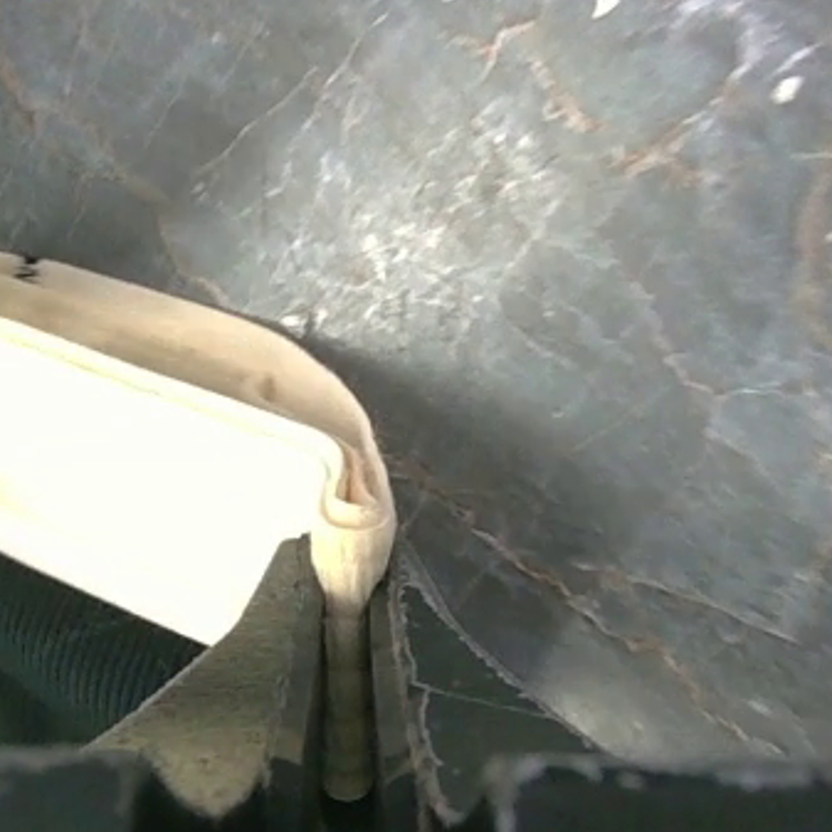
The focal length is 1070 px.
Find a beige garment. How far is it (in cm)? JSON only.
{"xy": [161, 448], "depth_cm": 16.5}
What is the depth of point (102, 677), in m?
0.185
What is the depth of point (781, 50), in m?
0.161
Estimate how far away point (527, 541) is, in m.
0.183
